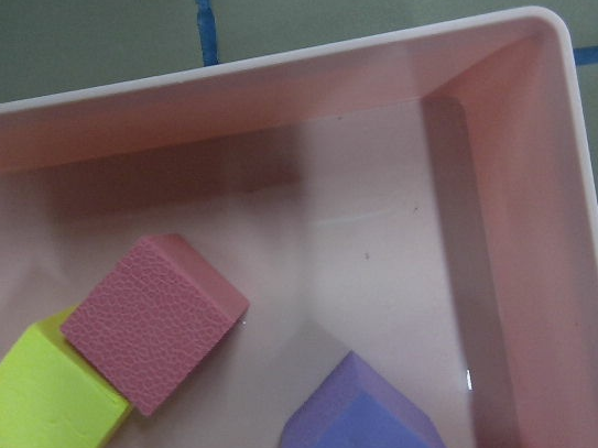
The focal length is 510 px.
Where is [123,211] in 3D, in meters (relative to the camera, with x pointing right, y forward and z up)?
(-0.106, 0.307, 0.007)

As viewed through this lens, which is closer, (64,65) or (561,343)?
(561,343)

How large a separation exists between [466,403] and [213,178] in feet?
0.654

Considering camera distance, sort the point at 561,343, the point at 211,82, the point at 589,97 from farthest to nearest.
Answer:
the point at 589,97 > the point at 561,343 > the point at 211,82

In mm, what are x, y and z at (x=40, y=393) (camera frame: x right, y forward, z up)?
(-125, 245, -82)

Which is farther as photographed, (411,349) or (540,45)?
(411,349)

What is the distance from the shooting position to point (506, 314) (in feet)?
0.982

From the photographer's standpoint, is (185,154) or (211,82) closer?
(211,82)

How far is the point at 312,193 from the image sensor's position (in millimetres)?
304

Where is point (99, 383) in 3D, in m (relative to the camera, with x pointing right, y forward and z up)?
(-0.096, 0.246, -0.077)

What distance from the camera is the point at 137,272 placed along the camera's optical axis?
0.806 ft

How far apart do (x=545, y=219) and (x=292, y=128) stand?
14.6cm

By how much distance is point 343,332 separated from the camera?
0.305 metres

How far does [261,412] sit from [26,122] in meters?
0.204

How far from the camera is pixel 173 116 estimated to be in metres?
0.248

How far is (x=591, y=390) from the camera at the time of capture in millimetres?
221

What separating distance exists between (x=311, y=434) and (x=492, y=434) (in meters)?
0.118

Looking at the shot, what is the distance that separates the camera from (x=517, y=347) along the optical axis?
29.2 cm

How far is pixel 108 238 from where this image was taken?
1.007 ft

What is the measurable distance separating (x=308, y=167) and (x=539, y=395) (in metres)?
0.174

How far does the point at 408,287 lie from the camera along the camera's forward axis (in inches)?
11.94

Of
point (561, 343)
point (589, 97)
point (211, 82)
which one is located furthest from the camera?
point (589, 97)

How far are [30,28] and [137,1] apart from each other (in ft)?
0.226
